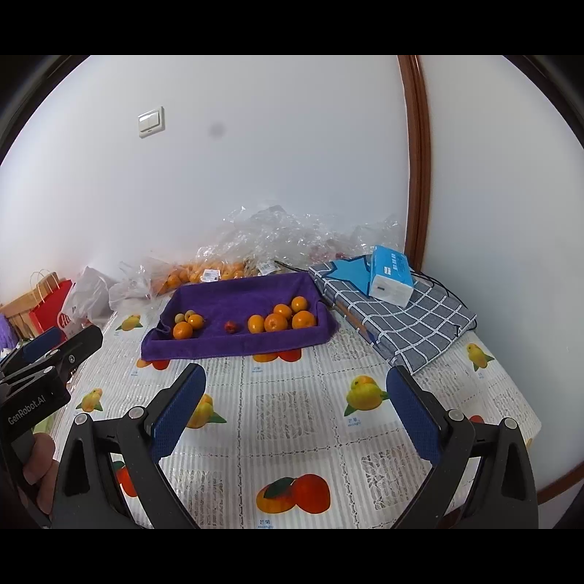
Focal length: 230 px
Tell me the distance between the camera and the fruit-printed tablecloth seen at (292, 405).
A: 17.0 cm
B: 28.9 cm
B
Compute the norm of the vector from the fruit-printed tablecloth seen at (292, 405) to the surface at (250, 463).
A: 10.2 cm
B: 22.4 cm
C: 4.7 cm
A
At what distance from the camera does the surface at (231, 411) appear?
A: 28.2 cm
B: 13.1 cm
A
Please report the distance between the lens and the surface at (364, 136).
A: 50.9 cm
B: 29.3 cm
A
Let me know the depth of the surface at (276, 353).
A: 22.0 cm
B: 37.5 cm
B
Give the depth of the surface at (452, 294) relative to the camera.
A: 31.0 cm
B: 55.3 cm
B
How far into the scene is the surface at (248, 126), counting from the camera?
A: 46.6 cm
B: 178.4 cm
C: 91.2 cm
A
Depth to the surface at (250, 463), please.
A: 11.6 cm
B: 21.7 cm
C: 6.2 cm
B
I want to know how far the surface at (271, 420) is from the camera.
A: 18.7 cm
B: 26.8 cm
B
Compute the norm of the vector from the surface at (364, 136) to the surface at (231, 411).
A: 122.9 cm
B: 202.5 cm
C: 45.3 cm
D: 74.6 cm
D
